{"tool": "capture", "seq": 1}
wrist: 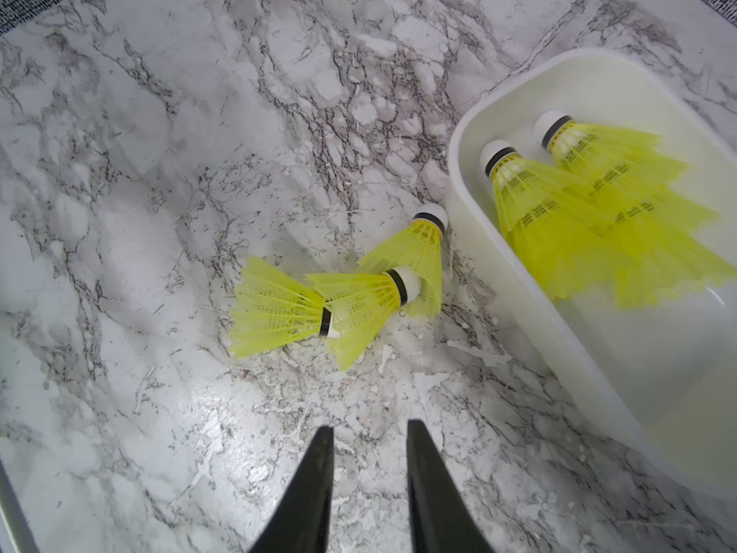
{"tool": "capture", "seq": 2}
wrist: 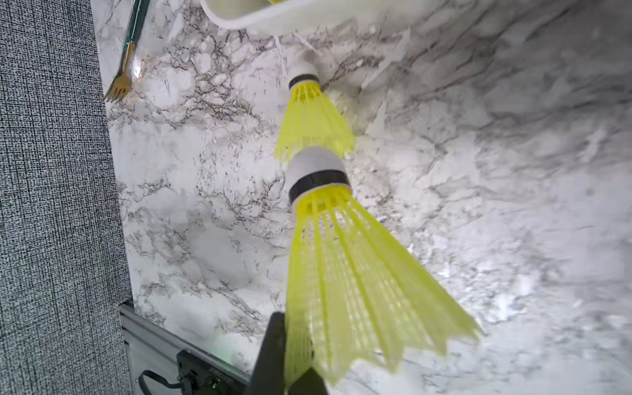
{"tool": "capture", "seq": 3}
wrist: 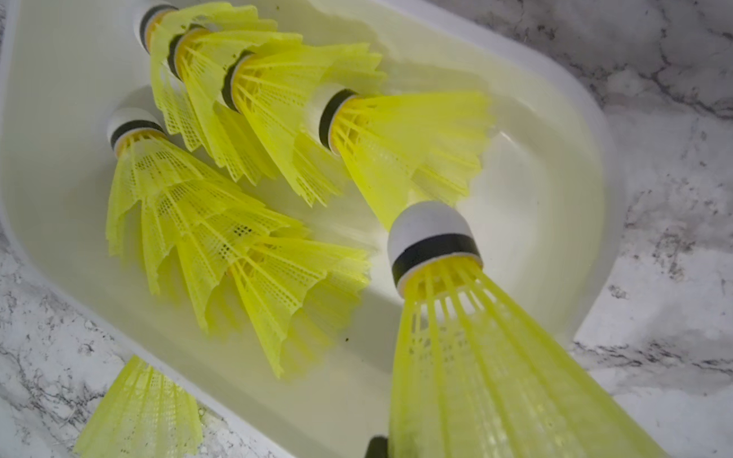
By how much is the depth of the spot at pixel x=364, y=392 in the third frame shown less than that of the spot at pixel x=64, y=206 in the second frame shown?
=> 0.253 meters
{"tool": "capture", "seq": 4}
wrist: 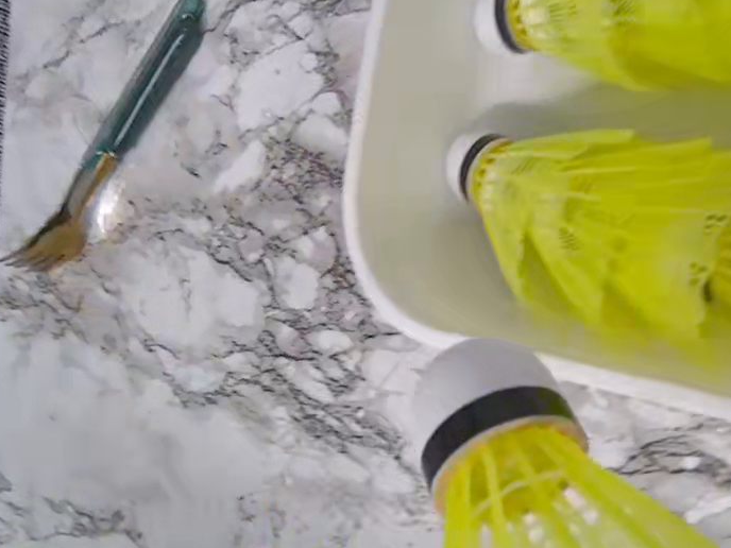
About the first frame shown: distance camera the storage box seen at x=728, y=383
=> about 0.227 meters
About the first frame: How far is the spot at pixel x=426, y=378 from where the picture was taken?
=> about 0.231 meters
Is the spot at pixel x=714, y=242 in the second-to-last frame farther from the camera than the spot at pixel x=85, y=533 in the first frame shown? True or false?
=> false
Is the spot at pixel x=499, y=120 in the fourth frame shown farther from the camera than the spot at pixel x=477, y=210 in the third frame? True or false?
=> true
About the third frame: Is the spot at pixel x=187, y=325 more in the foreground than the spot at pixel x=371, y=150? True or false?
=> false
